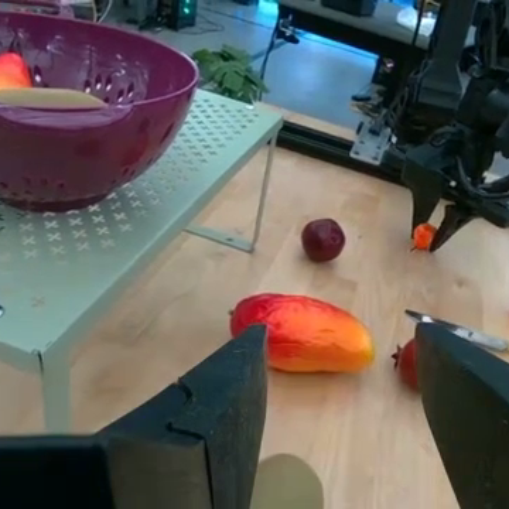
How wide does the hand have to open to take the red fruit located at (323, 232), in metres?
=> 0.045 m
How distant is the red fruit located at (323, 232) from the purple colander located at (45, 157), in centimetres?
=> 33.2 cm
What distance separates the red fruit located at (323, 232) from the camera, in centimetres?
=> 48.5 cm
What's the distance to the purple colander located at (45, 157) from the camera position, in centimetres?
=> 17.8 cm
